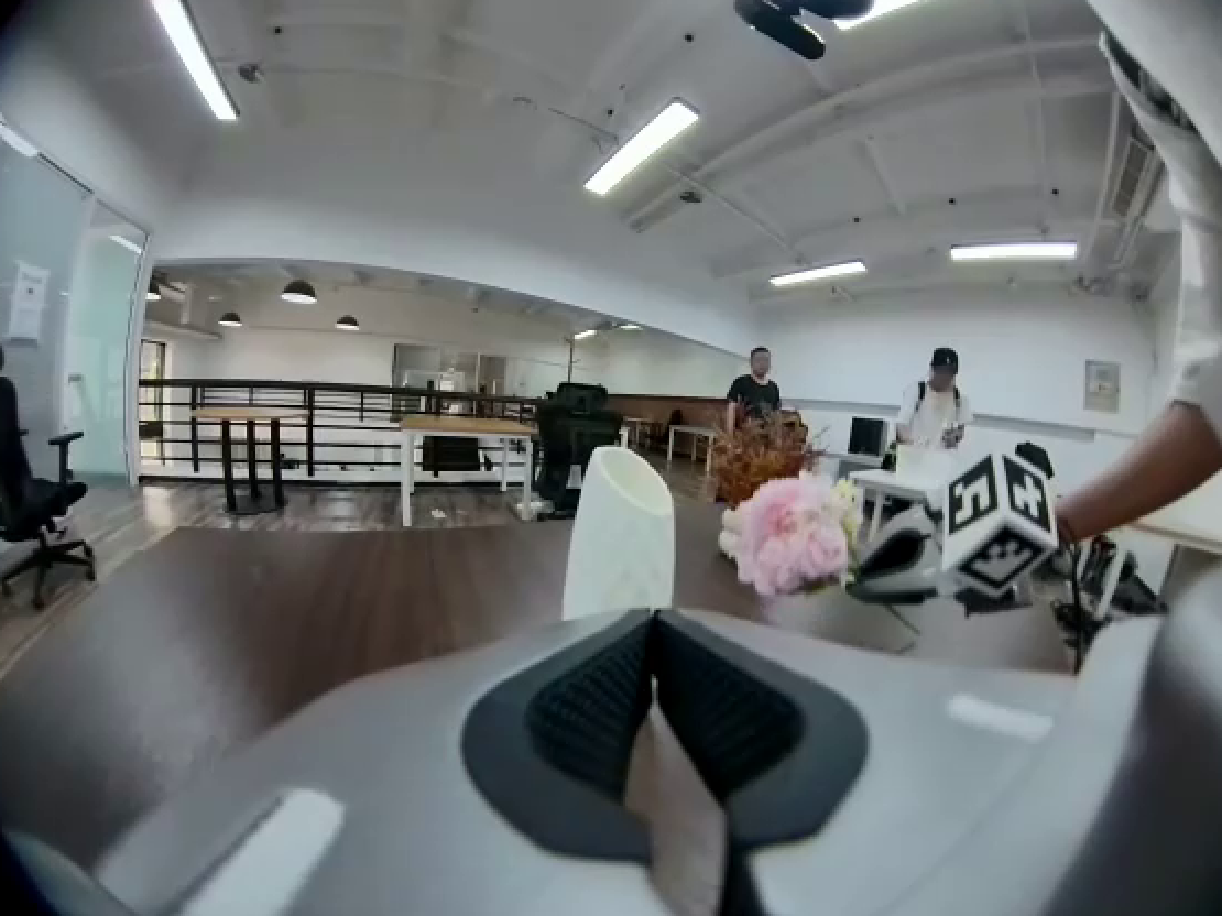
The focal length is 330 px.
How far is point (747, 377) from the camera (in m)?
2.714
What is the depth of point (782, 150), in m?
2.112
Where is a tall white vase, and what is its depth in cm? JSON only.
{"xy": [617, 536], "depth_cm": 18.4}
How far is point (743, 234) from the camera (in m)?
3.713
